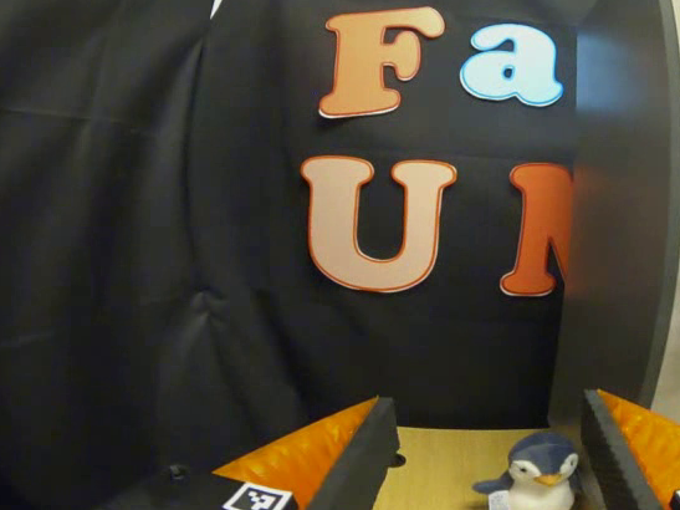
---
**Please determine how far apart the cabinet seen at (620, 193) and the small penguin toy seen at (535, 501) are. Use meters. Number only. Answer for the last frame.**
0.519

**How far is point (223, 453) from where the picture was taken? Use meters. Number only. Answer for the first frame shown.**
0.847

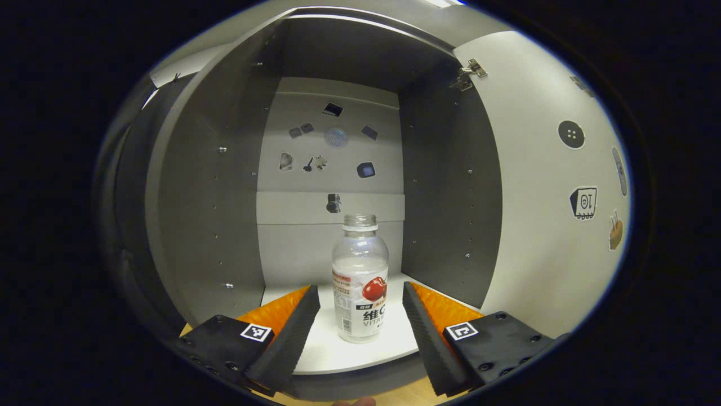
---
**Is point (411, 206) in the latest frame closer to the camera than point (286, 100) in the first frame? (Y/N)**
Y

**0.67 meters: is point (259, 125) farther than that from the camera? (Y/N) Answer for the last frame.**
N

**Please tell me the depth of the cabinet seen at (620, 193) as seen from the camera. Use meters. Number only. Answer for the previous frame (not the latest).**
0.379

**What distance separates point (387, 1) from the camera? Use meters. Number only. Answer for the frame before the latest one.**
0.787

